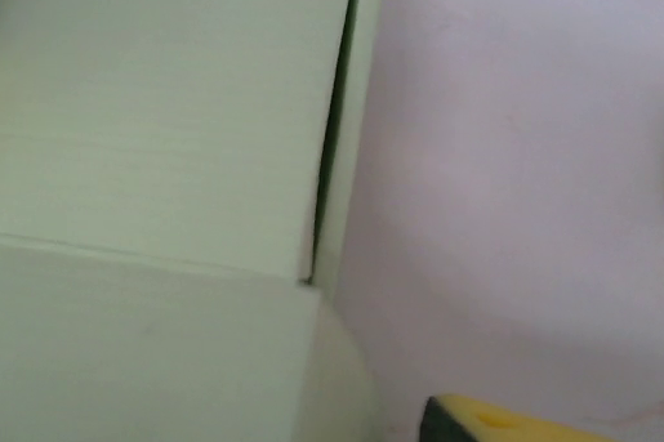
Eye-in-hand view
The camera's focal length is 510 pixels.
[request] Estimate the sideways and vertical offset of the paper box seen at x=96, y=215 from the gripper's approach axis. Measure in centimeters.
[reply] Move the gripper 3.2 centimeters left and 3.3 centimeters up.
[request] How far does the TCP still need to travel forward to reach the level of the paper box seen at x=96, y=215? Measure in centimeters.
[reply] The paper box seen at x=96, y=215 is 1.7 centimeters ahead.
